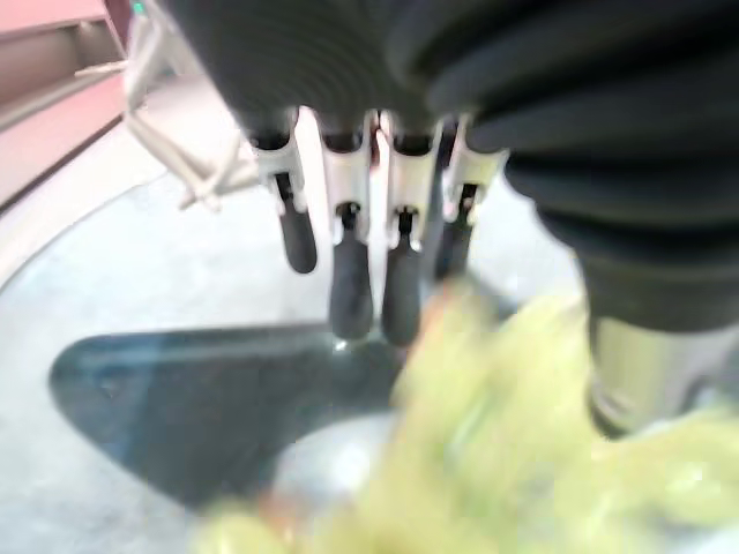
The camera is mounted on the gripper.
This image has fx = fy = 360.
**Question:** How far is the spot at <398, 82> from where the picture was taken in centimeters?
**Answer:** 6

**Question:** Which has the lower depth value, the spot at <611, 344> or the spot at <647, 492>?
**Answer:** spot at <611, 344>

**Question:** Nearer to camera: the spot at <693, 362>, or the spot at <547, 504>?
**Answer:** spot at <693, 362>

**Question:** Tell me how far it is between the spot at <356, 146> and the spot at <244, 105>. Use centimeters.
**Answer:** 3

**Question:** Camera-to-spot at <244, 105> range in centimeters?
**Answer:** 7

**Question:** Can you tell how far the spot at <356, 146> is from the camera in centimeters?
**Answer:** 10

